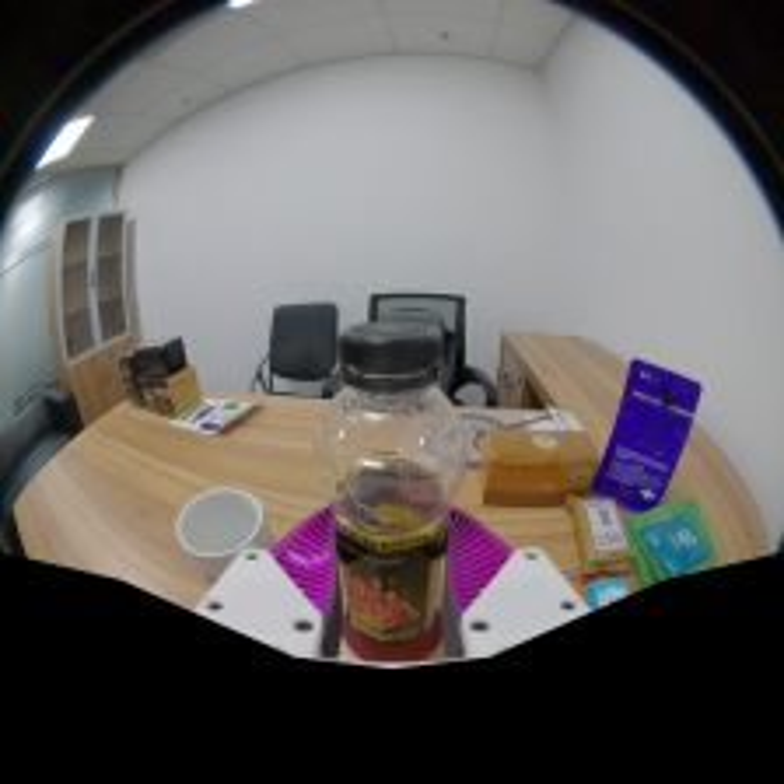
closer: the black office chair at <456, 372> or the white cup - The white cup
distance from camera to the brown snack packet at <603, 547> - 9.2 inches
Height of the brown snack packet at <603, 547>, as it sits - 1.3 inches
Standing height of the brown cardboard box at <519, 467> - 3.1 inches
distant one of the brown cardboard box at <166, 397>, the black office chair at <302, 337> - The black office chair
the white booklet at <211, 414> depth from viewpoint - 22.8 inches
